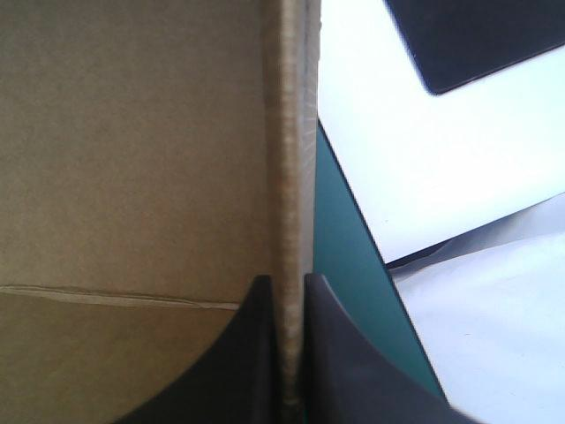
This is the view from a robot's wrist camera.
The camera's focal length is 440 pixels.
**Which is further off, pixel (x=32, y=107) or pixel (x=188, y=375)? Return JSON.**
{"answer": "pixel (x=32, y=107)"}

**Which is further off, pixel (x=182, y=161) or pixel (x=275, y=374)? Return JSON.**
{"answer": "pixel (x=182, y=161)"}

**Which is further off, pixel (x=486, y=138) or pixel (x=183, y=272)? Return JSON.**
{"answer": "pixel (x=486, y=138)"}

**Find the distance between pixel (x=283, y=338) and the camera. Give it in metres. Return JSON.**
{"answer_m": 0.095}

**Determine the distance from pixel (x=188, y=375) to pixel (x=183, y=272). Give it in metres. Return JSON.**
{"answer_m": 0.124}

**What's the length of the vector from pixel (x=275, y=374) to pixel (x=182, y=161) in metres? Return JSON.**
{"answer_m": 0.111}

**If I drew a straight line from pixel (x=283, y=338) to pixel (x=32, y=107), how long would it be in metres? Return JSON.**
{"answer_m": 0.155}

